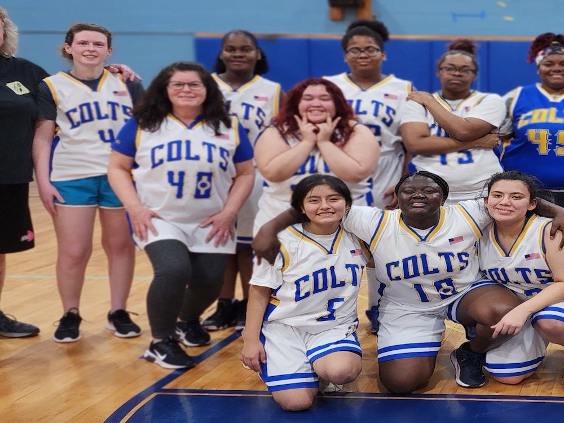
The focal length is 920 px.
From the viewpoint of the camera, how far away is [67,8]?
1194cm

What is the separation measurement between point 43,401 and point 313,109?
5.00 ft

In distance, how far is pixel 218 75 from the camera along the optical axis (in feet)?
16.1

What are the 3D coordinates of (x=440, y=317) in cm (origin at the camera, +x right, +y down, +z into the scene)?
(63, 42, 362)

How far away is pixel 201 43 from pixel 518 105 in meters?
7.74

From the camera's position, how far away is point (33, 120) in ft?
14.0

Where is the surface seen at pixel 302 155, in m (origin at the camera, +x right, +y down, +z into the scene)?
(0.09, -0.23, 3.81)

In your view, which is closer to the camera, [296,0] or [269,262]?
[269,262]

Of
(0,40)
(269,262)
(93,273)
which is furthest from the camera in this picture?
(93,273)

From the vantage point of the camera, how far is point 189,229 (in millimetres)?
4060

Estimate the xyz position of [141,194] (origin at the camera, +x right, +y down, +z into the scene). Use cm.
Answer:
(-58, -7, 406)

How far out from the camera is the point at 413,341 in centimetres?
349

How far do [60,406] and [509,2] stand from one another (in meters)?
8.51

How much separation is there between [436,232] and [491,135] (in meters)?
0.69

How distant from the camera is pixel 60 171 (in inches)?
174

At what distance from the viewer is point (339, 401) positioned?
135 inches

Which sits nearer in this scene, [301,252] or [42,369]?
[301,252]

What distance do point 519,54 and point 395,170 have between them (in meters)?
6.69

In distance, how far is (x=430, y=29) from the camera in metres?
11.0

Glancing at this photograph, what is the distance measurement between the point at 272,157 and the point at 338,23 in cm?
760

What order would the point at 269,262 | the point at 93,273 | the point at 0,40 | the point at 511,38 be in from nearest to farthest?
the point at 269,262
the point at 0,40
the point at 93,273
the point at 511,38

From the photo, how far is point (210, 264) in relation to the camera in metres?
4.10
